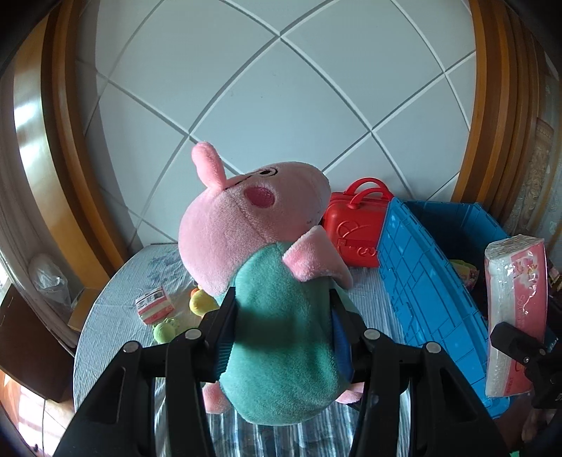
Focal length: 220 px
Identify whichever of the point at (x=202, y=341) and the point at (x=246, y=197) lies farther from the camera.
The point at (x=246, y=197).
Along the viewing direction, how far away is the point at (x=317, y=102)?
56.1 centimetres.
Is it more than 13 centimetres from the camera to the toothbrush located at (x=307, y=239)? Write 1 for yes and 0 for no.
Can't see any toothbrush.
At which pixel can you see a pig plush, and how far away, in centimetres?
(x=277, y=302), 9.9 centimetres
